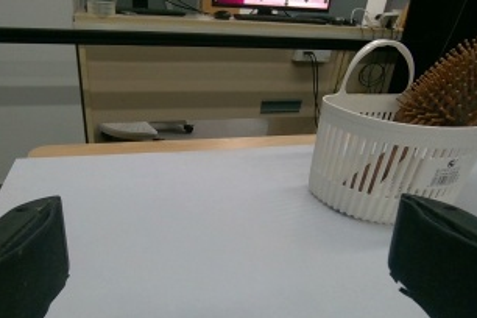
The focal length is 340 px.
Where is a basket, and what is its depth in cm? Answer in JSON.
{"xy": [382, 159], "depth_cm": 29.5}
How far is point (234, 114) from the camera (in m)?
1.597
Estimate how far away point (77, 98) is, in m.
1.355
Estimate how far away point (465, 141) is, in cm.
28.1
